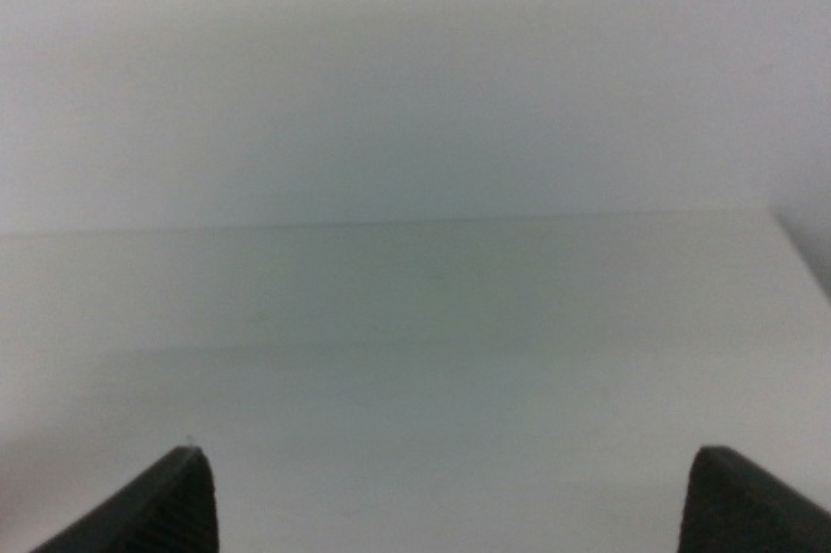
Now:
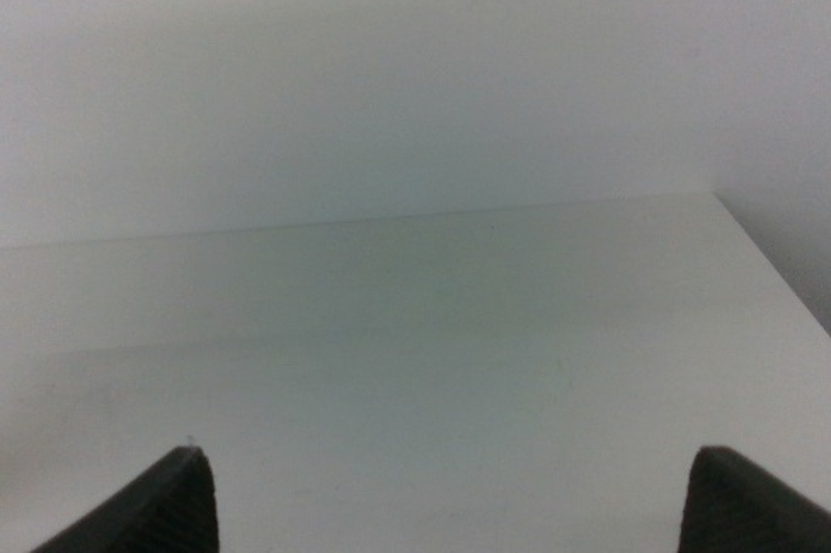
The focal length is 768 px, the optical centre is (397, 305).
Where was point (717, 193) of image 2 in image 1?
[771, 209]
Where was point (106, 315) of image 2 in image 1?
[159, 313]
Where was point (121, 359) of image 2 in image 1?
[175, 361]
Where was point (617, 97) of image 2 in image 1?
[674, 111]
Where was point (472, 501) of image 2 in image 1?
[516, 532]
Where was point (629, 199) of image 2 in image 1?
[679, 212]
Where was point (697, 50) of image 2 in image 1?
[759, 66]
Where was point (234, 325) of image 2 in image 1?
[283, 331]
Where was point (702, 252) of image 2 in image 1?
[753, 275]
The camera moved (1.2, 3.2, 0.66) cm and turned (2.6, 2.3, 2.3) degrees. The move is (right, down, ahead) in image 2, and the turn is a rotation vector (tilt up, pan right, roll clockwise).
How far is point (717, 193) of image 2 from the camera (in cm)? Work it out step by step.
In image 1: (771, 209)
Lens distortion: small
With the camera's turn undone = (771, 209) rotated by (-2.6, -2.3, -2.3) degrees = (728, 232)
Disparity in y = 232 − 193 = 39 px
Pixels from centre = 232 − 305 = -73 px
Depth = (focal length × move down − pixels from centre × move ahead) / disparity = (768 × 3.2 − (-73) × 0.66) / 39 = (2457.6 − (-48.18)) / 39 = 2505.78 / 39 = 64.3 cm
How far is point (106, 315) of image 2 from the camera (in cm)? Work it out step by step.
In image 1: (159, 313)
Lens distortion: small
With the camera's turn undone = (159, 313) rotated by (-2.6, -2.3, -2.3) degrees = (126, 359)
Disparity in y = 359 − 315 = 44 px
Pixels from centre = 359 − 305 = 54 px
Depth = (focal length × move down − pixels from centre × move ahead) / disparity = (768 × 3.2 − 54 × 0.66) / 44 = (2457.6 − 35.64) / 44 = 2421.96 / 44 = 55.0 cm
